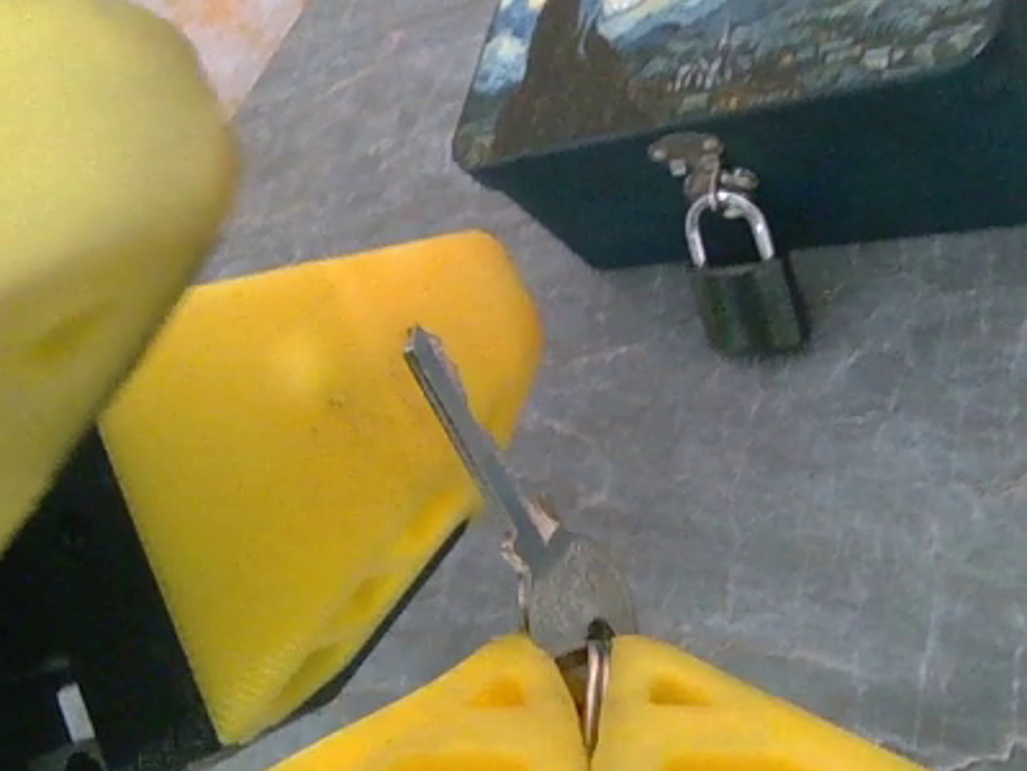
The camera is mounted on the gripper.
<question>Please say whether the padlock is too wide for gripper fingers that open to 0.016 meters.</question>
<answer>Yes</answer>
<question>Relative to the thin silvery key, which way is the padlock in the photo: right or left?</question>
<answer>Right</answer>
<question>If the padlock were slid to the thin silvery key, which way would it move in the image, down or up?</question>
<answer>Down</answer>
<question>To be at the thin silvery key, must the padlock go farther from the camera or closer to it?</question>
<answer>Closer</answer>
